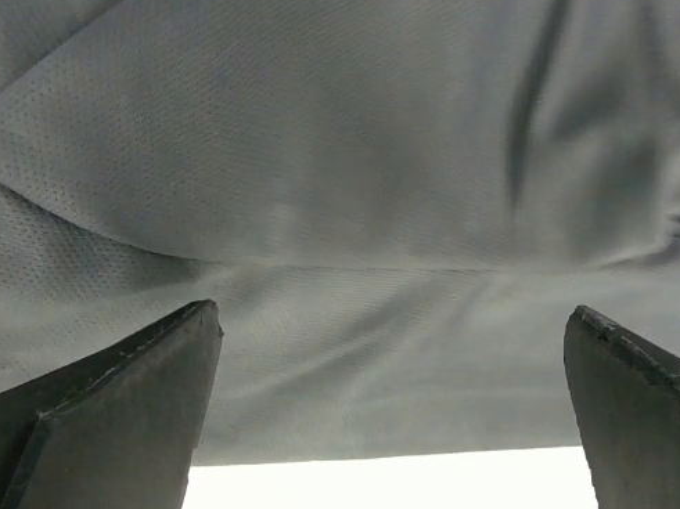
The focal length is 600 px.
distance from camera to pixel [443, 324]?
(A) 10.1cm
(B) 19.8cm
(B) 19.8cm

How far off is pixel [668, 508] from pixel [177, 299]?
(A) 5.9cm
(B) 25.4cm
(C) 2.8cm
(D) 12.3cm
(D) 12.3cm

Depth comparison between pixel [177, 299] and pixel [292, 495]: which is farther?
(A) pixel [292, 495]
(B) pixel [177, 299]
(A) pixel [292, 495]

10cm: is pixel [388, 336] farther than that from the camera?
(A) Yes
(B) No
(A) Yes

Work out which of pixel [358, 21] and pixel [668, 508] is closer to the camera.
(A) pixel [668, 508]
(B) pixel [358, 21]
(A) pixel [668, 508]

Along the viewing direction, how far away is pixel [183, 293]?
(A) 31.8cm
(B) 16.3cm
(B) 16.3cm

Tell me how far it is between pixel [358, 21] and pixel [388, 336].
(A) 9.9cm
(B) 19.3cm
(A) 9.9cm

